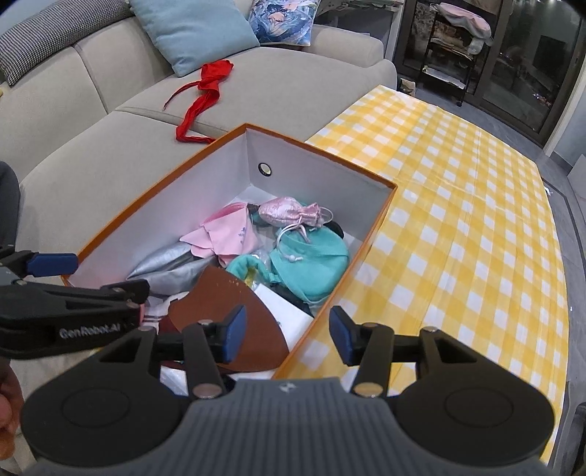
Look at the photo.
If the yellow checked cloth located at (476, 204) must end up exactly halfway across the photo, which way does it travel, left or right? Left.
Which is safer from a crop that removes the bottom part of the photo, the shiny pink drawstring pouch or the white card located at (289, 322)? The shiny pink drawstring pouch.
Were the photo reflected across its horizontal midline, where would the yellow checked cloth located at (476, 204) end up, left or right? Right.
